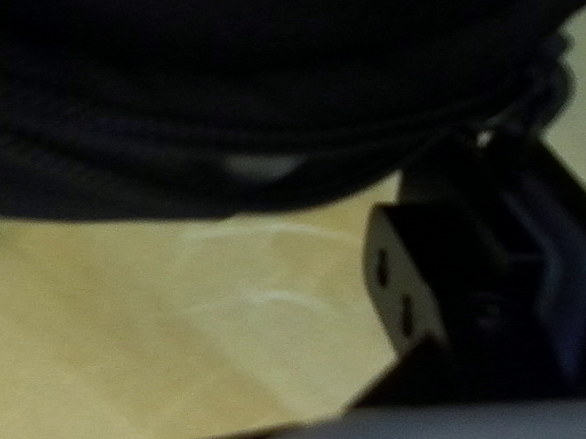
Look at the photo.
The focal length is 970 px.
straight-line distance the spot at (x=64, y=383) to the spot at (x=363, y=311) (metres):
0.08
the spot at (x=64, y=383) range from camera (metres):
0.24
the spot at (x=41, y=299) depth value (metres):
0.23
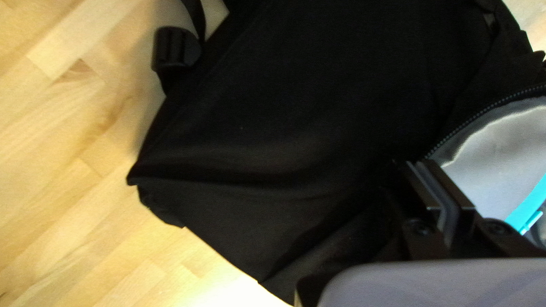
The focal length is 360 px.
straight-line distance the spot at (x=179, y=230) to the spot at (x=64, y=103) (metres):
0.16
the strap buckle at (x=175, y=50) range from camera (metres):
0.28
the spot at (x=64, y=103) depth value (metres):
0.31
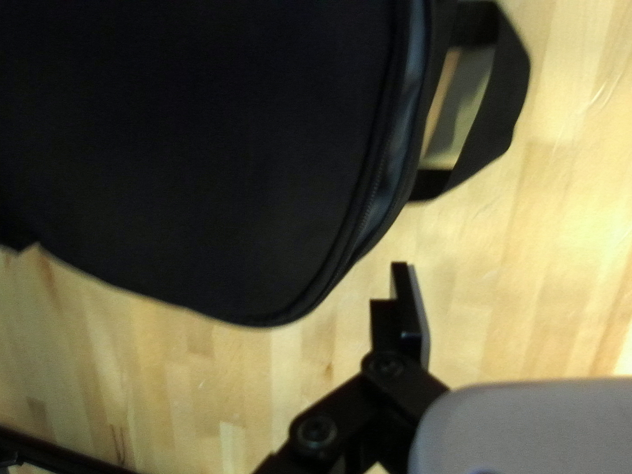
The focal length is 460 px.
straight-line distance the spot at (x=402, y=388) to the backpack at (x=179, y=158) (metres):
0.18
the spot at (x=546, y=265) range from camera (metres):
0.29
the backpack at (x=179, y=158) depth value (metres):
0.24
